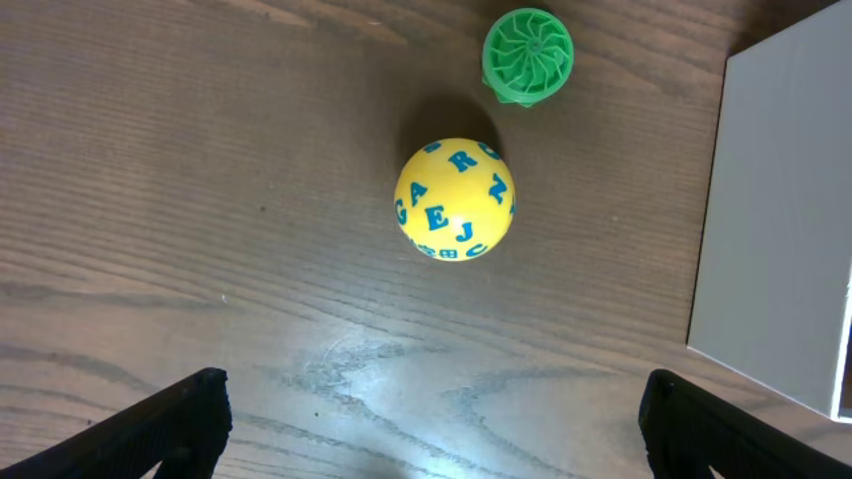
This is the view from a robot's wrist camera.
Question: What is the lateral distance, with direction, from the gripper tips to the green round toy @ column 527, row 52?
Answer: right 6 cm

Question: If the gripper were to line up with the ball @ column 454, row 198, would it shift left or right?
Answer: right

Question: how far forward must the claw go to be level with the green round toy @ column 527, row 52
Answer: 19 cm

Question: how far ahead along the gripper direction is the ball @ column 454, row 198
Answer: 12 cm

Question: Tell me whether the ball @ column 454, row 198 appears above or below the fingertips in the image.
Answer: above

